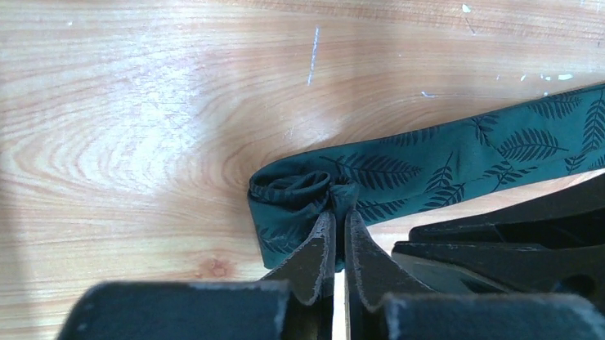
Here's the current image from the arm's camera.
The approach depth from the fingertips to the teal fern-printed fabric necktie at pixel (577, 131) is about 2.1 inches.
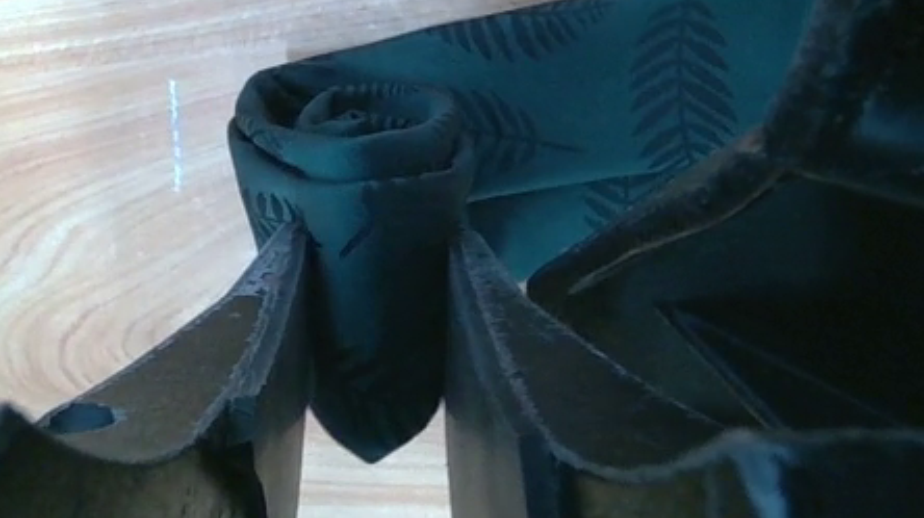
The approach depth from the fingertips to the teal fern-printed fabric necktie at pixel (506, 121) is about 0.9 inches.
